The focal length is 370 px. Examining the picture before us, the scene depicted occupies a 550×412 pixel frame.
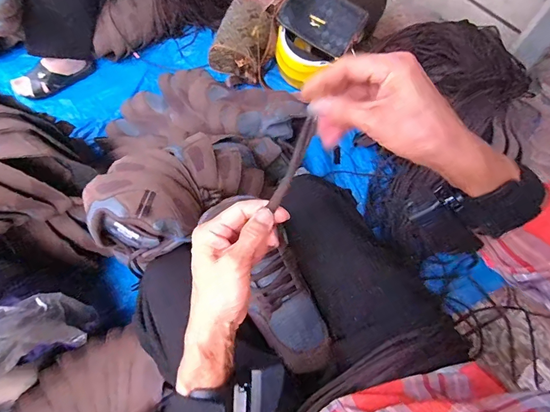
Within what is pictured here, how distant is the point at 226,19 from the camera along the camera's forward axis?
3.504 ft

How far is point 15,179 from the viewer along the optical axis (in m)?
0.617

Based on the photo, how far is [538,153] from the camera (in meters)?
1.047

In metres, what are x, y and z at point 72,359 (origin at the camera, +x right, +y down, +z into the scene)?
(-0.372, 0.276, 0.697)

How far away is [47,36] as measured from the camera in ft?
3.272

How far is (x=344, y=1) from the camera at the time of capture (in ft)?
3.060

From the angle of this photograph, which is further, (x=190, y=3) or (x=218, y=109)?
(x=190, y=3)

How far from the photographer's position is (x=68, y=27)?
101.3 centimetres

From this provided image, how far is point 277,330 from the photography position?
0.465m

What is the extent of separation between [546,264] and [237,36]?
3.123ft

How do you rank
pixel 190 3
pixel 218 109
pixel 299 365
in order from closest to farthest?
pixel 299 365
pixel 218 109
pixel 190 3

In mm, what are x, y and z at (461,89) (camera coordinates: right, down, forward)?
(477, -304, 932)

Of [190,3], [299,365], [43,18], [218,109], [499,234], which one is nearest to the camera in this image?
[499,234]

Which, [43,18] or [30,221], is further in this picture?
[43,18]

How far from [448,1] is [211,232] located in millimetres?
1230

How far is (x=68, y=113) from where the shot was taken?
1.065 meters

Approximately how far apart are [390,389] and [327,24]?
849 mm

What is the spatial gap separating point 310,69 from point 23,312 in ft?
2.558

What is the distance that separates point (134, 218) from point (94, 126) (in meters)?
0.729

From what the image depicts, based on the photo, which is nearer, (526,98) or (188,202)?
(188,202)

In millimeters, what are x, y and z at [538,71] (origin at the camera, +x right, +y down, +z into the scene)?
(807, -419, 1111)

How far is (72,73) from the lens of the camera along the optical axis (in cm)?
109.3

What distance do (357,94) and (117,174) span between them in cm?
32.7
